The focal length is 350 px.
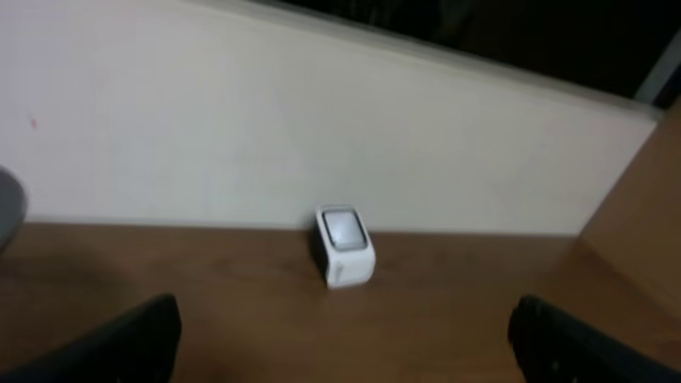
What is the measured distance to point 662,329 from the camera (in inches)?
29.20

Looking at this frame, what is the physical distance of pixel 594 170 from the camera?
86.6 cm

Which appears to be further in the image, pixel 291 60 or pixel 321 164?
pixel 321 164

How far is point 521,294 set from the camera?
0.71 m

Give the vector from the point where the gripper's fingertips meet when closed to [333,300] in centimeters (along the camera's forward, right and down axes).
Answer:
(46.6, -1.4, 14.2)

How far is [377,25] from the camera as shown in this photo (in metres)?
0.59

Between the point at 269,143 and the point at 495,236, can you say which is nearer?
the point at 269,143

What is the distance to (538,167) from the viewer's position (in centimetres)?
80.1

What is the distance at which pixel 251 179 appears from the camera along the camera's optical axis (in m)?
0.60

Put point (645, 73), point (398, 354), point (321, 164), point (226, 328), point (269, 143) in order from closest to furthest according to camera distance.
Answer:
point (226, 328) < point (398, 354) < point (269, 143) < point (321, 164) < point (645, 73)

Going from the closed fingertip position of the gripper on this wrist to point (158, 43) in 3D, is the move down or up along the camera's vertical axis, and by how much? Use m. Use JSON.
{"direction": "up", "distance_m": 0.231}

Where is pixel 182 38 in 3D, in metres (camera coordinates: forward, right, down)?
(0.458, -0.214, -0.205)

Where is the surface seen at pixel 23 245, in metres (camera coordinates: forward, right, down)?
(0.489, -0.456, 0.076)

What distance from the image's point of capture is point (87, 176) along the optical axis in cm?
52.2

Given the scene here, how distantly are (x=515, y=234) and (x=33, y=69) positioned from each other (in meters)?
1.02

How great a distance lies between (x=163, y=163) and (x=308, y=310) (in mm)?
324

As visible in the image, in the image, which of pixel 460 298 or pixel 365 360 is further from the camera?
pixel 460 298

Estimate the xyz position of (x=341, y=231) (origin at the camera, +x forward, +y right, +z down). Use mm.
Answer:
(601, -3, 68)

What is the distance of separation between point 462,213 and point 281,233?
0.43m

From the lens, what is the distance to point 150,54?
1.504 ft

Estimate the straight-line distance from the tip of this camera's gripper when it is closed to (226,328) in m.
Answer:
0.43

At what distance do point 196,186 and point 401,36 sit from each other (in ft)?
1.44

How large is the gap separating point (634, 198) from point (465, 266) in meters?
0.52

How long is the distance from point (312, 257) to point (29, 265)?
0.41 m

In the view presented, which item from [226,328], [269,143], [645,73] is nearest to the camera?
[226,328]

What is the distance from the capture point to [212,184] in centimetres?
58.7

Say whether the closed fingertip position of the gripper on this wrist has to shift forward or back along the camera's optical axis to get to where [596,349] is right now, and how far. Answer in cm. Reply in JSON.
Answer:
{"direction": "back", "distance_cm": 3.0}
